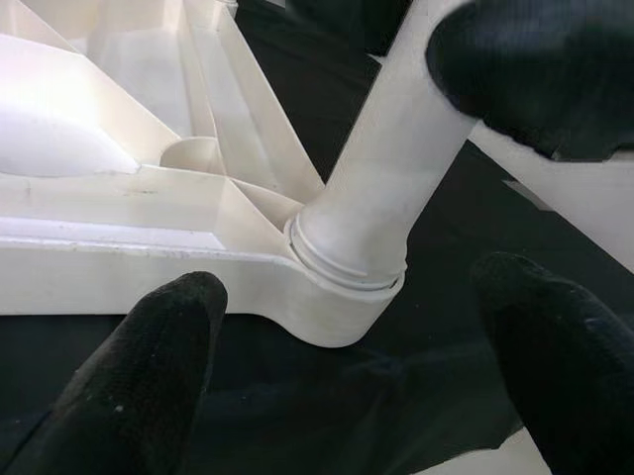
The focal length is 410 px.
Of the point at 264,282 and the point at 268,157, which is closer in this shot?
the point at 264,282

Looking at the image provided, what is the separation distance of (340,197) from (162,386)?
0.094 meters

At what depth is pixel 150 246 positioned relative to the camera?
0.442 ft

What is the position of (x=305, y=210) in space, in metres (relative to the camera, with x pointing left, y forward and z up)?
(0.005, 0.159, 0.011)

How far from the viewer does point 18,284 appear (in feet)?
0.425

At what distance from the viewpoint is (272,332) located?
0.188 m

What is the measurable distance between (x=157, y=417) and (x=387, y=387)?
0.154m

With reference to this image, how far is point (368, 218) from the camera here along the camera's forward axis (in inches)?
5.54

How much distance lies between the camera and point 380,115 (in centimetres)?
12.2

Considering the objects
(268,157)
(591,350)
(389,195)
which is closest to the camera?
(591,350)

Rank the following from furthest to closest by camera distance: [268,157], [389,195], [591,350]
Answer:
1. [268,157]
2. [389,195]
3. [591,350]

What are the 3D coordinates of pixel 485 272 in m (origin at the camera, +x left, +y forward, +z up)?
(-0.038, 0.091, -0.008)

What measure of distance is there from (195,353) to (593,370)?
0.067 metres

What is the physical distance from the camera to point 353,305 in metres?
0.161

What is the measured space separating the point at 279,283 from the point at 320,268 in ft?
0.063

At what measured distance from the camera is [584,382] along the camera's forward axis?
0.062m

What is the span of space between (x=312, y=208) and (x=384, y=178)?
3.6 cm

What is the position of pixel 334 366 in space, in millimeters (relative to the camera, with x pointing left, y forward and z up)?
(-8, 186, -60)

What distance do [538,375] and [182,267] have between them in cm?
11.1

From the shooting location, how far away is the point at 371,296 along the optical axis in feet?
0.527

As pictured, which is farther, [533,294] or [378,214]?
[378,214]

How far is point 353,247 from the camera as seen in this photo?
0.483 ft
